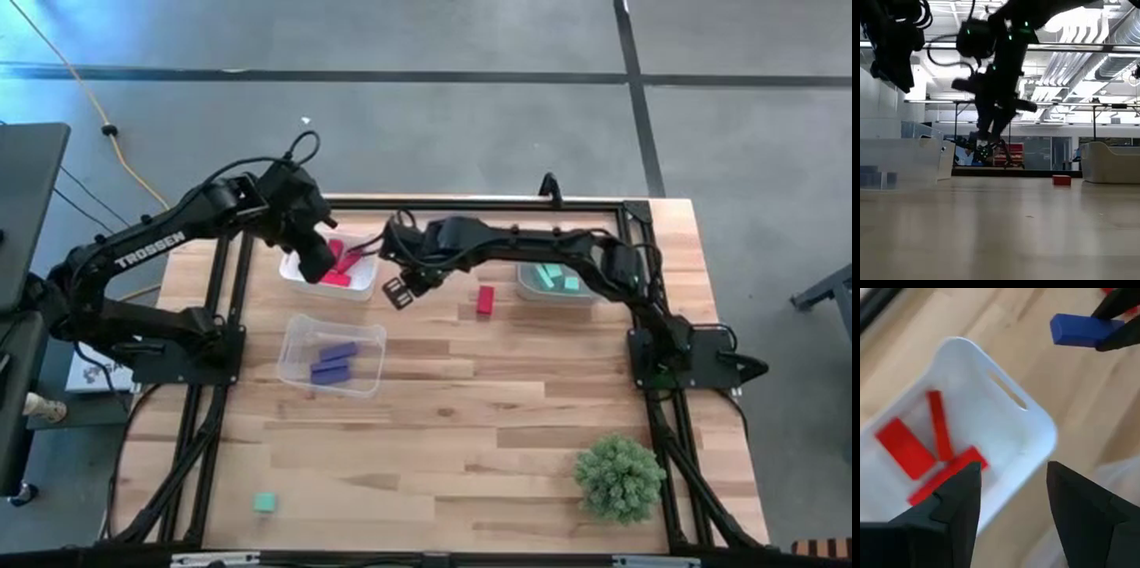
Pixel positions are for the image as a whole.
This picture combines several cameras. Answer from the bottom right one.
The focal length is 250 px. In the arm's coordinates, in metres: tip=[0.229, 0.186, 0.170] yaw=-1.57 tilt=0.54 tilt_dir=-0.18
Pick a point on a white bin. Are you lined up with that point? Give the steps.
White bin: at (1002, 404)
Where the gripper would land: (988, 476)
Offset right in the picture ≈ 0.015 m
Offset up in the picture ≈ 0.084 m
Picture right, in the arm's axes = (cos(yaw), sin(yaw)) = (cos(-1.57), sin(-1.57)) = (0.001, -1.000)
Picture up, in the arm's axes = (-sin(yaw), cos(yaw)) = (1.000, 0.001)
Move = offset right · picture right + offset up · picture up = 0.015 · (0.001, -1.000) + 0.084 · (1.000, 0.001) = (0.084, -0.015) m
Target = tip + move = (0.229, 0.186) + (0.084, -0.015) = (0.313, 0.171) m
Length of the move = √(0.084² + (-0.015)²) = 0.085 m
Lined up (within 0.02 m)? 0.085 ≥ 0.02, so no
